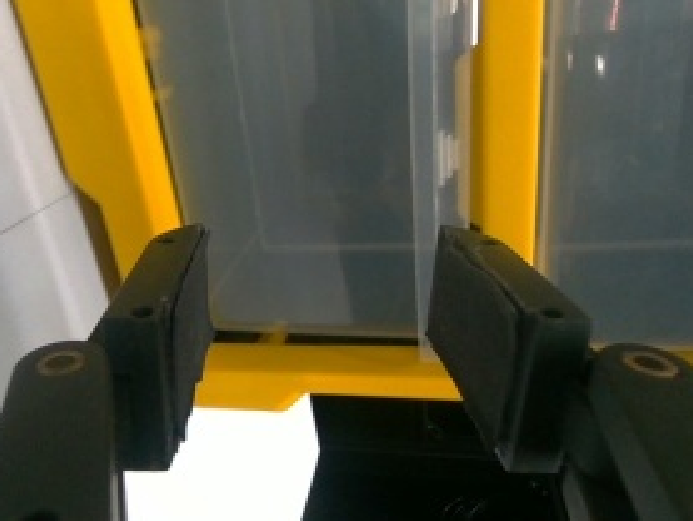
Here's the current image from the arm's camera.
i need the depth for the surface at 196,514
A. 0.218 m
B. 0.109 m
A. 0.218 m
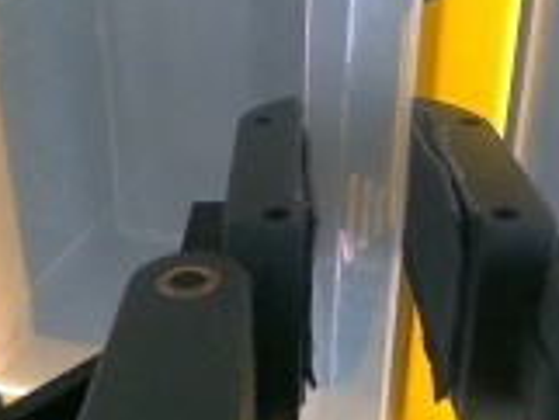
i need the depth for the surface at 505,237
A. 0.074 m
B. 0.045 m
A. 0.074 m
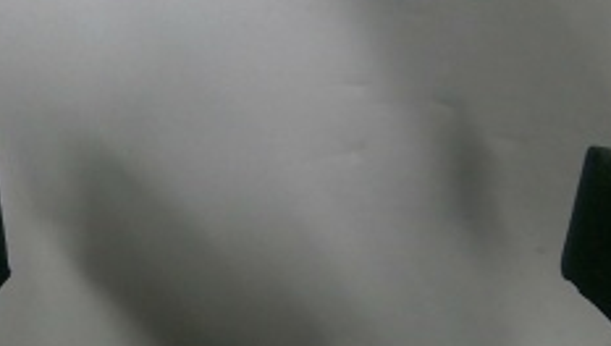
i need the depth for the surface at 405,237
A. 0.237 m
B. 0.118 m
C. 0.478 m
B. 0.118 m
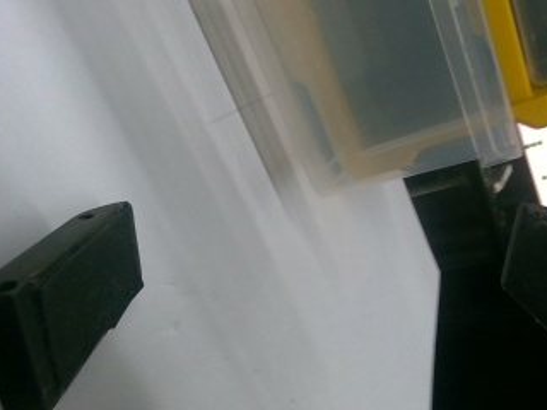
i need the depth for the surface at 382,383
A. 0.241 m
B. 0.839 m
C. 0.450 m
A. 0.241 m
